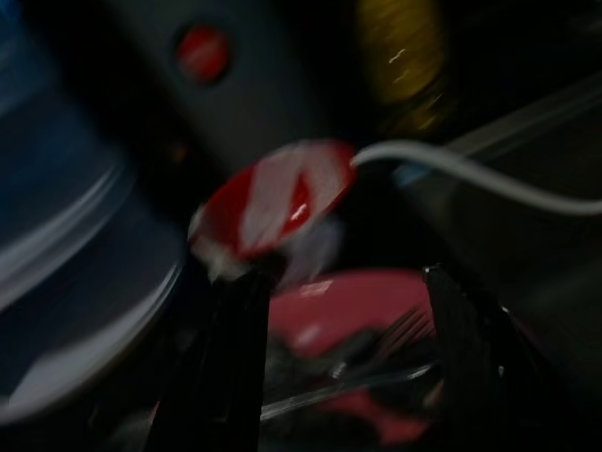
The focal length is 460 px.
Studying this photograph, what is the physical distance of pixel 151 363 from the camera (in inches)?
12.64

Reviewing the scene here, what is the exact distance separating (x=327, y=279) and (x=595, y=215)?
13.22 inches

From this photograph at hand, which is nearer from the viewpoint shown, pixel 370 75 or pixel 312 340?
pixel 312 340

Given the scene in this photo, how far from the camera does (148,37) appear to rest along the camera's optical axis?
1.077 feet

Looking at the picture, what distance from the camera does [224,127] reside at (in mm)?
373

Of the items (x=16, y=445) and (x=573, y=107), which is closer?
(x=16, y=445)

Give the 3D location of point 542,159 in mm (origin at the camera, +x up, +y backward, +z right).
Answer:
(64, -432, 230)

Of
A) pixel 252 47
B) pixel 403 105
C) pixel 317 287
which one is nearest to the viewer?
pixel 317 287

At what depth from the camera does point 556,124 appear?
42.7 centimetres

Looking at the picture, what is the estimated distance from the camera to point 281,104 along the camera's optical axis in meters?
0.398

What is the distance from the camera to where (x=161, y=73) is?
34.2 cm

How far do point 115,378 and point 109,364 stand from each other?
12 mm

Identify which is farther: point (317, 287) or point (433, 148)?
point (433, 148)

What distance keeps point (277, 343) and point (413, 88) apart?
294mm

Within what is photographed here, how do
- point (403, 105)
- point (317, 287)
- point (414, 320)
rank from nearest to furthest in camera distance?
1. point (414, 320)
2. point (317, 287)
3. point (403, 105)

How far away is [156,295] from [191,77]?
0.547 ft

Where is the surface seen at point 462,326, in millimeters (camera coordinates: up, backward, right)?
(-19, -88, 31)

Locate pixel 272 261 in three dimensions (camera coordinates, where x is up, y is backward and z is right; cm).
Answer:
(-2.2, -29.6, -1.9)

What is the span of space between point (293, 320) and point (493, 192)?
10.32 inches

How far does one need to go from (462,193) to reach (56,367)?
1.199 ft

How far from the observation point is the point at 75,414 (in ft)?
1.007

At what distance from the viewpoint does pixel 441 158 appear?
42.8 cm

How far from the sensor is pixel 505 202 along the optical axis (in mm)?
437
